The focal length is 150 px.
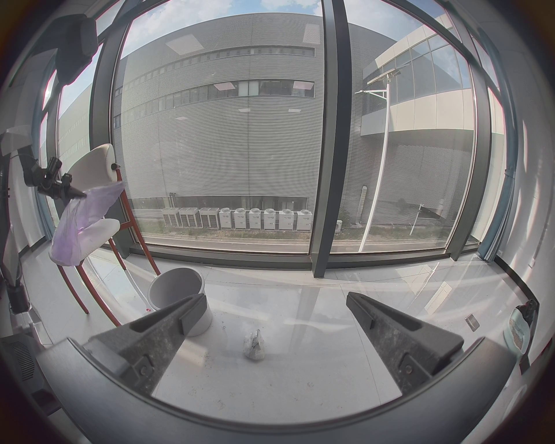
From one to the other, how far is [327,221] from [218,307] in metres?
0.67

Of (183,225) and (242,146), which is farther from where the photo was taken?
(183,225)

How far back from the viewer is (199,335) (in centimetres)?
50.4

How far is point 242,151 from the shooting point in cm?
71.7

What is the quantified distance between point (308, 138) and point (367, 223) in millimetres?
633

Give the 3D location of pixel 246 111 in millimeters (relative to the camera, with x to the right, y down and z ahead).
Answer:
(-147, -543, 628)

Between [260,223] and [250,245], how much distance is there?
176 mm

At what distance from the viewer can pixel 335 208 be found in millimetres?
659

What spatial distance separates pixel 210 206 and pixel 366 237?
1012 millimetres

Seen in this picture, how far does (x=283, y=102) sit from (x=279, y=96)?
0.120ft

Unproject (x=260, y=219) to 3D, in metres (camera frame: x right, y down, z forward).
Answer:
(-0.095, -0.020, 0.877)

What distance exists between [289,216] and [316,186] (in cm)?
23.0

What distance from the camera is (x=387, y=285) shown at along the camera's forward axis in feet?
2.46

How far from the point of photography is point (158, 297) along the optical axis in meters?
0.46

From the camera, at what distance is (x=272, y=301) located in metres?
0.70

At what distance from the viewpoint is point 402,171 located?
72.4 cm

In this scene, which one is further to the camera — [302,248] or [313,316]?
[302,248]

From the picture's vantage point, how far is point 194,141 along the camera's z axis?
27.01 inches

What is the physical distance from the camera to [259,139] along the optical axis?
0.69 m

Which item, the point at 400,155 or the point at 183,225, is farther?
the point at 183,225

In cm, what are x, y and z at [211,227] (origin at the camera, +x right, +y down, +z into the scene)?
(-40.9, 2.9, 90.3)
